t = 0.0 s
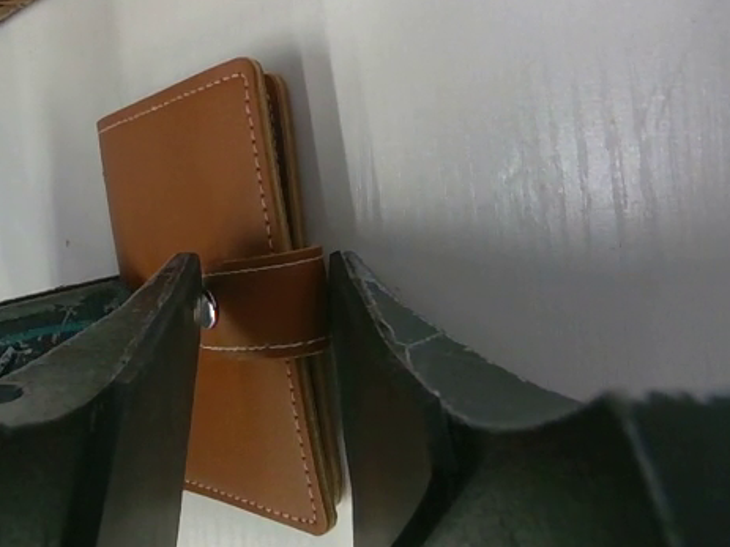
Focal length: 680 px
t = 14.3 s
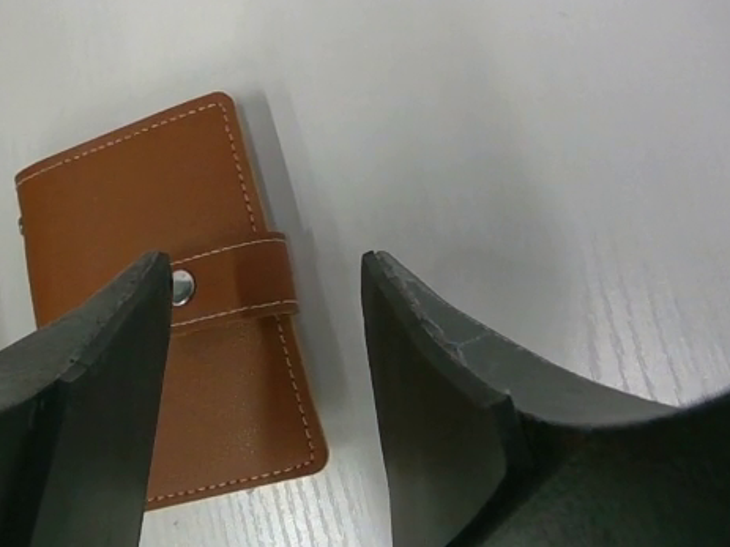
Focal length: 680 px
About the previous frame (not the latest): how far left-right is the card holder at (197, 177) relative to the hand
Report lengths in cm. Around 1.6 centimeters left.
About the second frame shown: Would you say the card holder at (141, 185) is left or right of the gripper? From what I can see, left.
